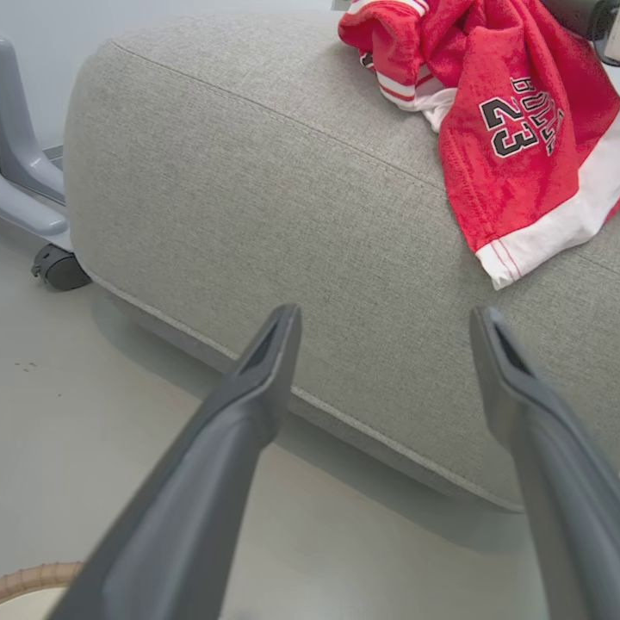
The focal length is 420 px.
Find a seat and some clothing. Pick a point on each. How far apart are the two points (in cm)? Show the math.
Seat: pixel (270, 189), depth ~ 28.7 cm
Clothing: pixel (536, 156), depth ~ 26.4 cm
Offset across the image ~ 17.2 cm
Depth offset = 28.7 - 26.4 = 2.3 cm
Straight-line distance = sqrt(offset across the image**2 + depth offset**2) = sqrt(17.2**2 + 2.3**2) = 17.4 cm
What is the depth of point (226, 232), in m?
0.31
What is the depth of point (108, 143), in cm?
31.8
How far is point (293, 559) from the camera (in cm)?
37.7
